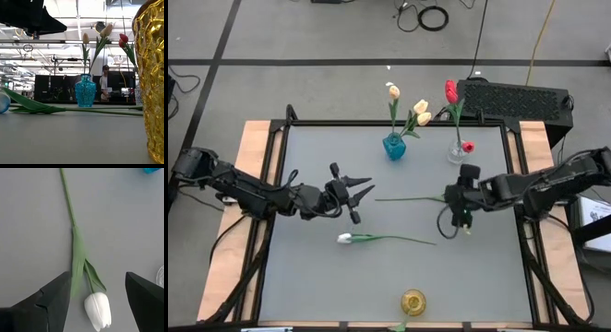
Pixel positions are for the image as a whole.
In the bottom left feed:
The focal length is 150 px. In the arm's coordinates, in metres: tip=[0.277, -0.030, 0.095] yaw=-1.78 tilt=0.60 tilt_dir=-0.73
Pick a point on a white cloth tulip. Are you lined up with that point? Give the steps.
White cloth tulip: pixel (97, 308)
Where the gripper would land if lowered straight down: (69, 274)
Error right in the picture ~ 0.033 m
Error up in the picture ~ -0.043 m
Picture right, in the arm's axes = (cos(yaw), sin(yaw)) = (cos(-1.78), sin(-1.78)) = (-0.208, -0.978)
Picture up, in the arm's axes = (-sin(yaw), cos(yaw)) = (0.978, -0.208)
Move = error right * picture right + error up * picture up = 0.033 * (-0.208, -0.978) + (-0.043) * (0.978, -0.208) = (-0.049, -0.023) m
Target = tip + move = (0.277, -0.030) + (-0.049, -0.023) = (0.228, -0.053) m
Length of the move = sqrt((-0.049)**2 + (-0.023)**2) = 0.054 m
Lined up (within 0.02 m)? 0.054 >= 0.02, so no
